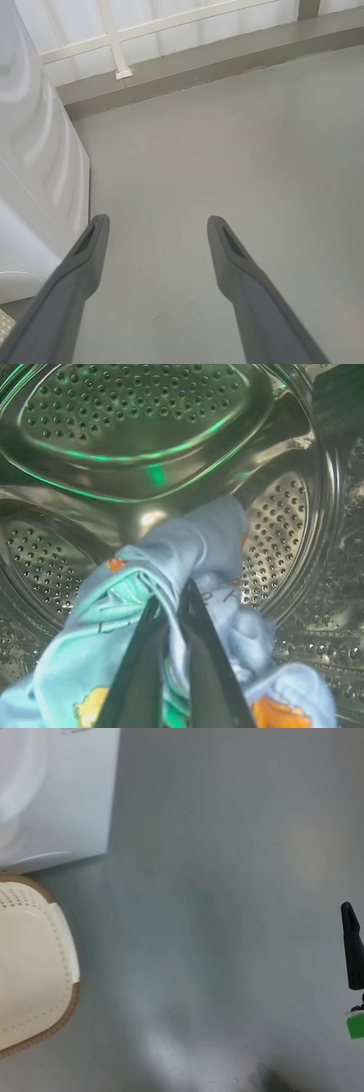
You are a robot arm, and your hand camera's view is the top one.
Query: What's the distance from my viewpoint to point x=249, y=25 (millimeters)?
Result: 1055 millimeters
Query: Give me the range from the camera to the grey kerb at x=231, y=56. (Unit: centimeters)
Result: 93.8 centimeters
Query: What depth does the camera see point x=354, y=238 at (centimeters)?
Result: 44.7 centimeters
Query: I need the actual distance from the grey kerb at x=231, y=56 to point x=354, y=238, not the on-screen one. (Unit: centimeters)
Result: 75.8 centimeters
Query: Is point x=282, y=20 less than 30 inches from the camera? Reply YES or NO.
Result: NO
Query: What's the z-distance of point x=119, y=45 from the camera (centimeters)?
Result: 85.7 centimeters
